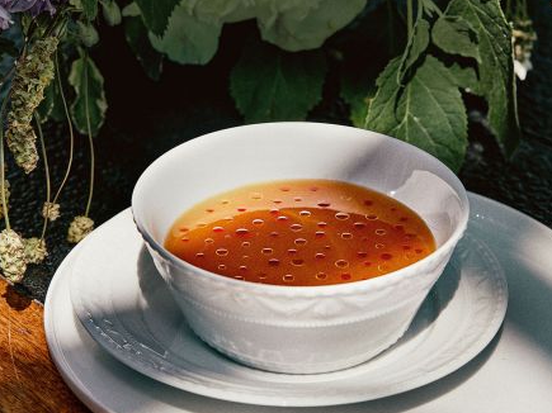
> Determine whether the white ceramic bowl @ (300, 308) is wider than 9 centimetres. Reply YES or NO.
YES.
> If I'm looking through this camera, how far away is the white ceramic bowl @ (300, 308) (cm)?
Depth: 63 centimetres.
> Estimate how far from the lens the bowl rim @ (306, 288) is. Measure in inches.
Maybe 25 inches.
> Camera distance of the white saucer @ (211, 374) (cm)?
Its depth is about 65 centimetres.
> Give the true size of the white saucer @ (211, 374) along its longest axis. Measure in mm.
Roughly 165 millimetres at its longest.
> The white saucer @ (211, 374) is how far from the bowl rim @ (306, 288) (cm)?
That's roughly 6 centimetres.
